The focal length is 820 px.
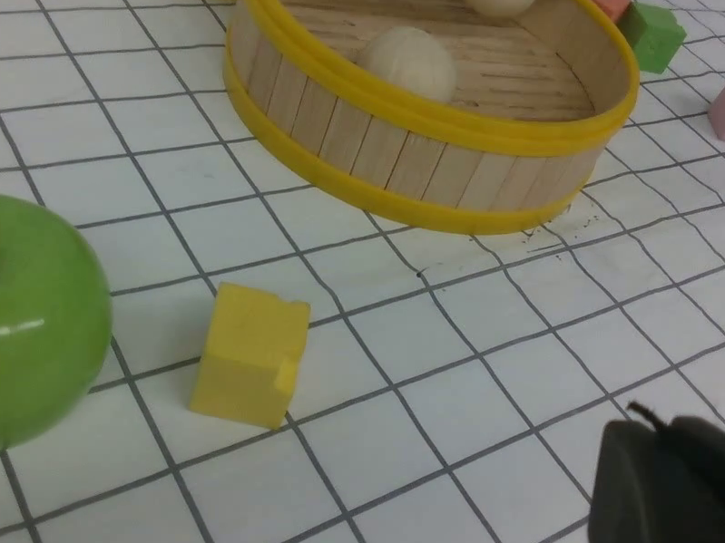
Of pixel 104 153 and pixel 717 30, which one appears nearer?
pixel 104 153

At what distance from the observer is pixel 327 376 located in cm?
32.9

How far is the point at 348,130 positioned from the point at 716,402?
216mm

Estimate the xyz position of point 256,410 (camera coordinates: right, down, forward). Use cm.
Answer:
(-3.8, 5.0, 29.5)

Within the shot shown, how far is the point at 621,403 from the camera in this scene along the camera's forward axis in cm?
37.1

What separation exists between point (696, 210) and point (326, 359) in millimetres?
285

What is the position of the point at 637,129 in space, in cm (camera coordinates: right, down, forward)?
(18.2, -9.4, 55.0)

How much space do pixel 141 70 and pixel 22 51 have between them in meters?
0.058

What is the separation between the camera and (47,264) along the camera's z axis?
23.9cm

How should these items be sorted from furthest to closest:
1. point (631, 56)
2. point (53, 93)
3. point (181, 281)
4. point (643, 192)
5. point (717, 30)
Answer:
point (717, 30) > point (643, 192) > point (631, 56) > point (53, 93) > point (181, 281)

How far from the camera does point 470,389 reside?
1.144 feet

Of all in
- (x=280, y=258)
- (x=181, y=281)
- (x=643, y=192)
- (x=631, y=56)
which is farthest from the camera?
(x=643, y=192)

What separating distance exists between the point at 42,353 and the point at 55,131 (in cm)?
17.7

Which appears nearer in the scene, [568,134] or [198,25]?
[568,134]

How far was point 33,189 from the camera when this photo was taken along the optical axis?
34.7 cm

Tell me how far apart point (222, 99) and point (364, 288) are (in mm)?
140

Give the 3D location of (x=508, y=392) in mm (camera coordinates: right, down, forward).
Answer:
(63, 52, 354)

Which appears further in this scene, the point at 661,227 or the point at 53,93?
the point at 661,227

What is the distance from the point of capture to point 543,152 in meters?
0.389

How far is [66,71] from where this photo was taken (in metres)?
0.408

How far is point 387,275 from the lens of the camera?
0.381m

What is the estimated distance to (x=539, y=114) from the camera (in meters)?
0.459

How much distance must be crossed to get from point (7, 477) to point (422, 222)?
0.226 metres
